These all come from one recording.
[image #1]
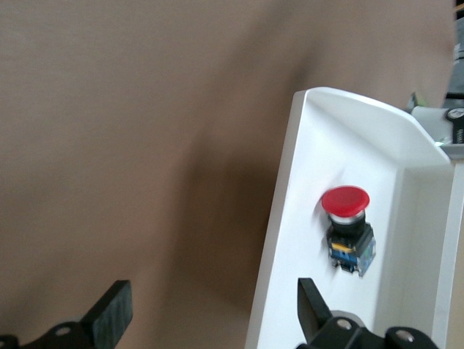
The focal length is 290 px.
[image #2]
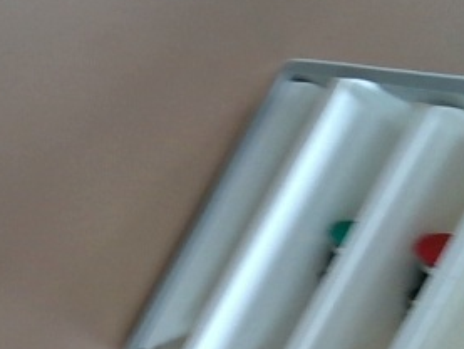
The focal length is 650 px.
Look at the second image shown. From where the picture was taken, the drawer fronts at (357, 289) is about 43.0 centimetres away.
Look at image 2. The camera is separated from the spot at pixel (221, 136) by 53.4 centimetres.
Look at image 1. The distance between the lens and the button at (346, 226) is 27.3 centimetres.
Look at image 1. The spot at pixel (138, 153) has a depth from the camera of 28.3 centimetres.
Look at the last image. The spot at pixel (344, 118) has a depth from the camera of 48.0 centimetres.
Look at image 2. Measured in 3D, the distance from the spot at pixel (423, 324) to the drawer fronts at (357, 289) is 6.9 centimetres.
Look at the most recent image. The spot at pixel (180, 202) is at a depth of 52.7 centimetres.
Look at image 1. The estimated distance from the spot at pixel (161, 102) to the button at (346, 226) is 22.4 centimetres.
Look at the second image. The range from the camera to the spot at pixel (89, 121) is 46.2 centimetres.
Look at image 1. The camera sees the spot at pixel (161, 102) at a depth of 29.7 centimetres.
